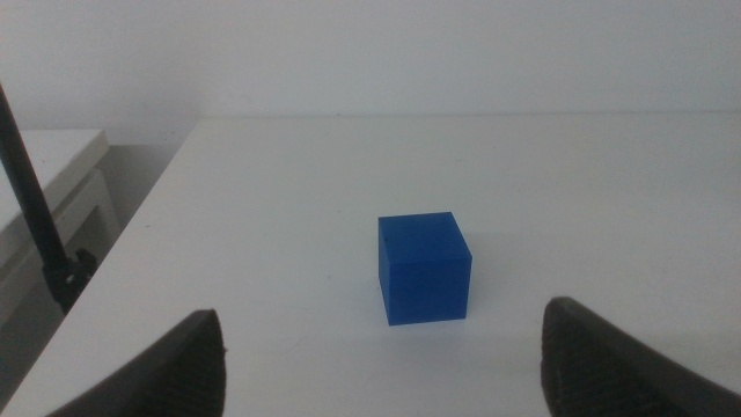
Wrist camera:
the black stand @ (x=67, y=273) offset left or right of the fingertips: left 0.271 m
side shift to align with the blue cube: right 0.029 m
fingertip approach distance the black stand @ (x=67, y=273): 0.316 m
